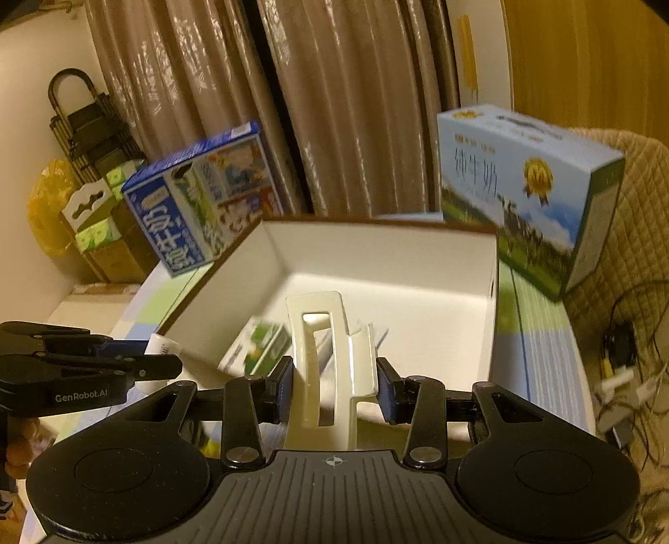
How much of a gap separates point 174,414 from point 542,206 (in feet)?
1.338

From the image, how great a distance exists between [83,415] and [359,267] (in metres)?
0.544

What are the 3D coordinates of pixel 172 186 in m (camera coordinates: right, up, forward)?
(-0.288, 0.184, 0.485)

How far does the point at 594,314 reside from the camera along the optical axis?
52.5 centimetres

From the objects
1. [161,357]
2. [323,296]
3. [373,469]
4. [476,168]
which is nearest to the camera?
[373,469]

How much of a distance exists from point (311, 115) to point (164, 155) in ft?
3.059

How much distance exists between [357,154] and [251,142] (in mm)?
973

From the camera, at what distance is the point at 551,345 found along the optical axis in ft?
1.049

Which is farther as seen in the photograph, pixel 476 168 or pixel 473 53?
pixel 473 53

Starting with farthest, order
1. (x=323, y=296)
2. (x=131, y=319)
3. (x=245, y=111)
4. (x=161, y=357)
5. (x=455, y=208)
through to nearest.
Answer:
(x=245, y=111), (x=131, y=319), (x=455, y=208), (x=161, y=357), (x=323, y=296)

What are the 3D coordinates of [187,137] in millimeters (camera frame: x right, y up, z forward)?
(-796, 831, 1425)

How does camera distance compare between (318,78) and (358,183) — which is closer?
(318,78)

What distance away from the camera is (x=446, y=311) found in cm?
40.1

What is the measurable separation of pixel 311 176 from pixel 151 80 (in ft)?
3.596

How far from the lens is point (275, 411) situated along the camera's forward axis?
0.099 meters

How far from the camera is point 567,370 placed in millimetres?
290

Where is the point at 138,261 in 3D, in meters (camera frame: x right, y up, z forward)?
(-0.803, 0.115, 1.102)

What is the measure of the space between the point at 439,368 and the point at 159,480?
342 mm

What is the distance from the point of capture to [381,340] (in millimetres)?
392

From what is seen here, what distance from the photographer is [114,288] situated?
3.898 ft

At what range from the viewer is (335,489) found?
0.048m

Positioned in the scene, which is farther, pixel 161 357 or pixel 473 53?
pixel 473 53

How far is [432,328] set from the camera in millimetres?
388
